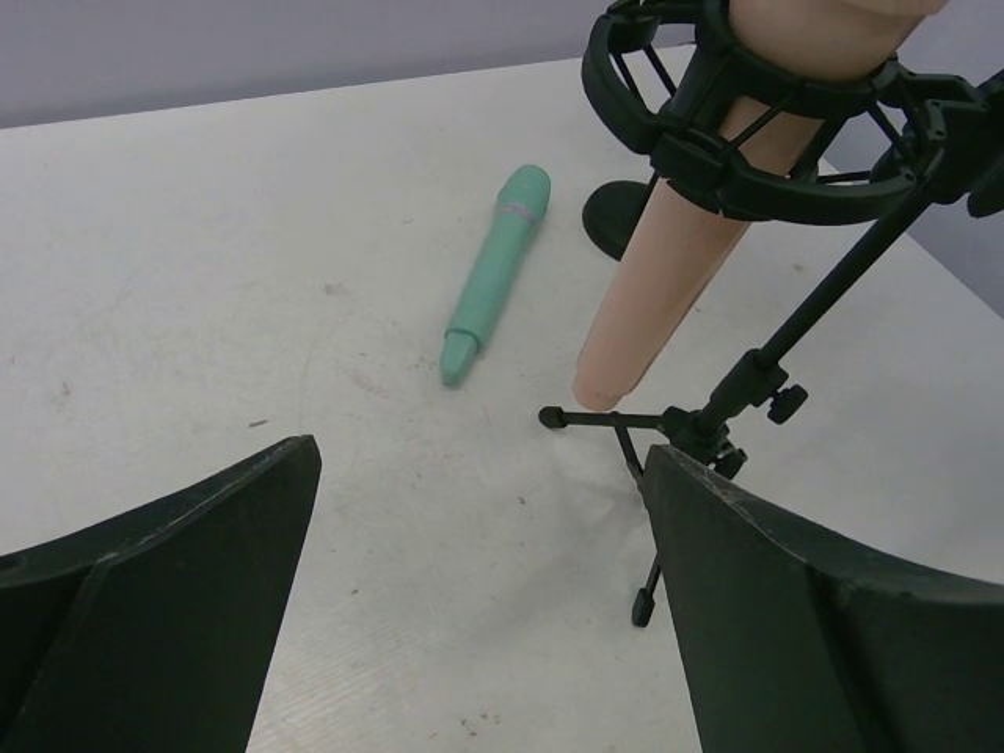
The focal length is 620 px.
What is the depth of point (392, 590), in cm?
37.1
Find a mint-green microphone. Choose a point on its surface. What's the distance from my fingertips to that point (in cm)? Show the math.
Where the fingertips would meet: pixel (478, 454), depth ≈ 14.9 cm
Mint-green microphone: pixel (521, 207), depth ≈ 52.5 cm
Forward = object depth − fingertip depth = 52.5 − 14.9 = 37.6 cm
Right of the fingertips ≈ 2.4 cm
Down from the fingertips ≈ -16.7 cm
Total distance = √(forward² + right² + down²) = √(37.6² + 2.4² + (-16.7)²) = 41.2 cm
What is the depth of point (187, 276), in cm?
46.9
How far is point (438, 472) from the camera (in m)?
0.42
